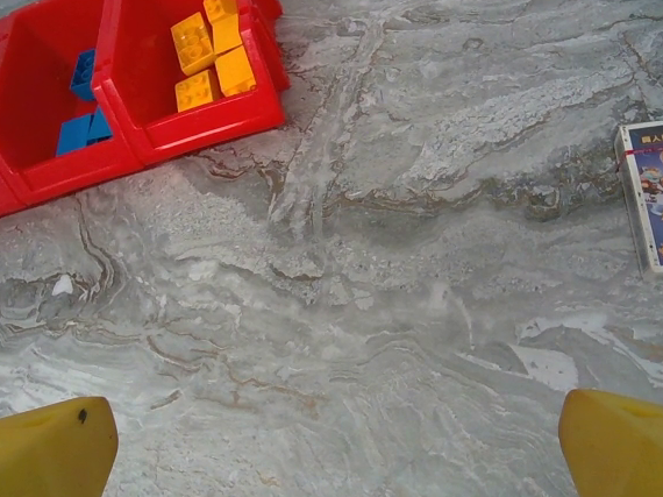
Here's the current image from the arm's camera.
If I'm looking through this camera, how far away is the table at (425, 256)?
The depth is 28.3 centimeters.

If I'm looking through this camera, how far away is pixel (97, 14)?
The depth is 41.3 centimeters.

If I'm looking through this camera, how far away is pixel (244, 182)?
The depth is 35.3 centimeters.

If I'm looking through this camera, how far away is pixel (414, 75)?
The depth is 34.0 centimeters.

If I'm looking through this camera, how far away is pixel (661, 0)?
The depth is 29.8 centimeters.

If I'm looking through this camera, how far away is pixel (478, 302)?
The depth is 26.3 centimeters.

